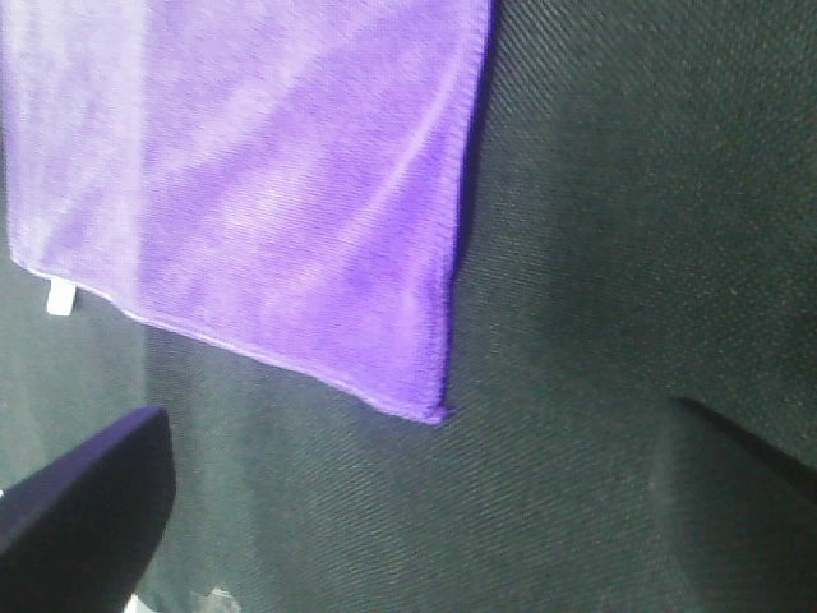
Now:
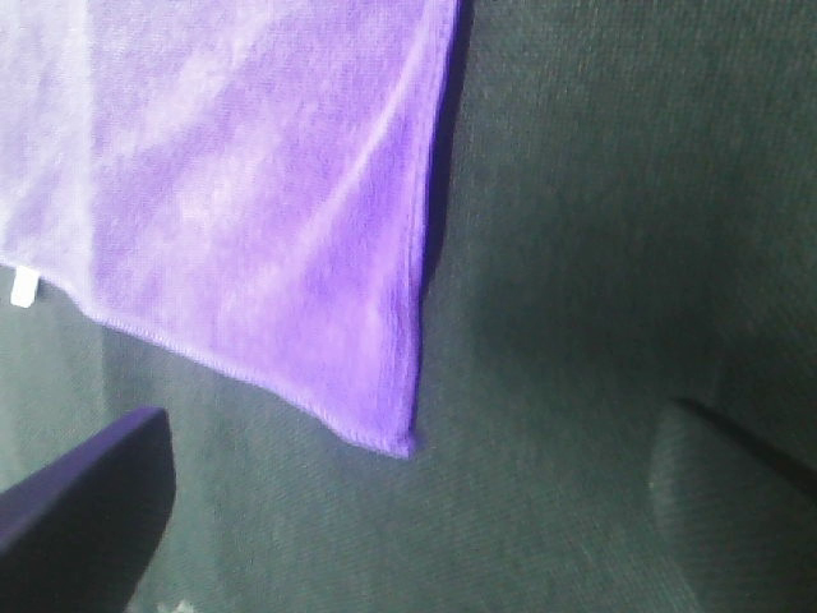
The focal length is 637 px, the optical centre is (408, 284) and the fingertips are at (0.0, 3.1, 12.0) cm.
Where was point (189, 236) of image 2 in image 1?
[234, 242]
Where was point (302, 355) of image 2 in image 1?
[341, 341]
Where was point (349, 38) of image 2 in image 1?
[389, 68]
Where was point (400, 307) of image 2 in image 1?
[434, 292]
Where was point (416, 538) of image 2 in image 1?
[446, 497]
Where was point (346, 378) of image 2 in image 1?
[383, 358]
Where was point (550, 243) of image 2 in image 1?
[566, 233]
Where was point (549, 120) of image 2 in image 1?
[565, 131]
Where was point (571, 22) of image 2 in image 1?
[581, 53]
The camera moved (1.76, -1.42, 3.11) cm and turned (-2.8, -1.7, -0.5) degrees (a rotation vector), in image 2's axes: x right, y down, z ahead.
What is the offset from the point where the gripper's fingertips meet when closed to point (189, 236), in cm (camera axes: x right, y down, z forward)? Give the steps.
In image 1: (234, 242)
Lens distortion: small
With the camera's turn undone = (234, 242) rotated by (2.8, 1.7, 0.5) degrees = (254, 210)
Shift in x = 254 - 189 = 65 px
Pixels from centre = 254 - 408 = -154 px
Depth = (focal length * move right - pixels from centre * move ahead) / shift = (637 * 1.76 - (-154) * 3.11) / 65 = (1121.12 - (-478.94)) / 65 = 1600.06 / 65 = 24.6 cm
Right of the camera = (x - centre x) * depth / focal length = (189 - 408) * 24.6 / 637 = -8.5 cm
Down from the camera = (y - centre y) * depth / focal length = (236 - 284) * 24.6 / 637 = -1.9 cm
From the fingertips = (right, down, depth) - fingertips = (-8.5, -1.9, 24.6) - (0.0, 3.1, 12.0) = (-8.5, -5.0, 12.6) cm
If I closed now, would that point be between the fingertips? no
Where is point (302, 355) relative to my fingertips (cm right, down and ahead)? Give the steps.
In image 1: (341, 341)
Lens distortion: small
With the camera's turn undone = (341, 341) rotated by (2.8, 1.7, 0.5) degrees = (360, 309)
Shift in x = 360 - 302 = 58 px
Pixels from centre = 360 - 408 = -48 px
Depth = (focal length * move right - pixels from centre * move ahead) / shift = (637 * 1.76 - (-48) * 3.11) / 58 = (1121.12 - (-149.28)) / 58 = 1270.4 / 58 = 21.9 cm
Right of the camera = (x - centre x) * depth / focal length = (302 - 408) * 21.9 / 637 = -3.6 cm
Down from the camera = (y - centre y) * depth / focal length = (355 - 284) * 21.9 / 637 = 2.4 cm
From the fingertips = (right, down, depth) - fingertips = (-3.6, 2.4, 21.9) - (0.0, 3.1, 12.0) = (-3.6, -0.7, 9.9) cm
If I closed now, would that point be between the fingertips? no
